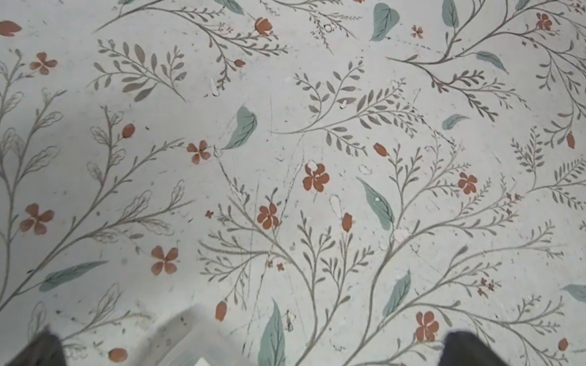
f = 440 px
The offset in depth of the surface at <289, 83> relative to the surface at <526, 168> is -4.5 cm.
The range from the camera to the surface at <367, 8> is 29.5 cm.
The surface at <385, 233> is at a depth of 26.6 cm.
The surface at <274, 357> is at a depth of 23.3 cm.
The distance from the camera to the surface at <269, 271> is 24.1 cm.
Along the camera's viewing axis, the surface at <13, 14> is 22.0 cm out.
